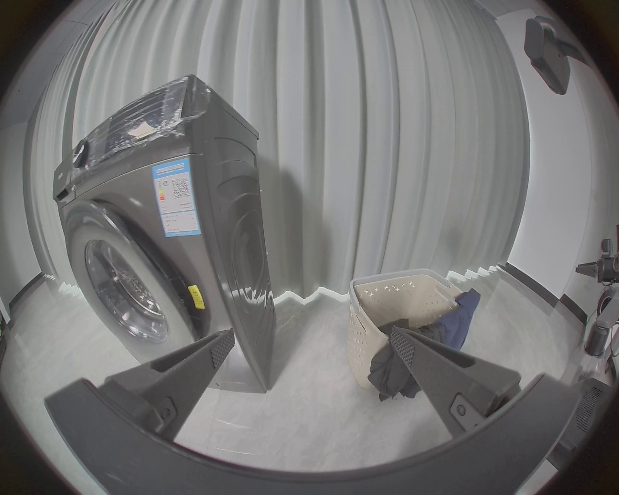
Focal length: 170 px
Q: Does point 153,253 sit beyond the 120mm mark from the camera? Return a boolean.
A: true
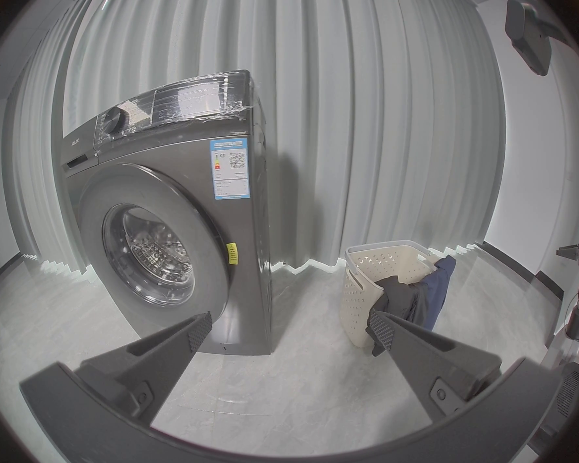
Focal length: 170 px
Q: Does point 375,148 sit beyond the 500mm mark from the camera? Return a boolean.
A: true
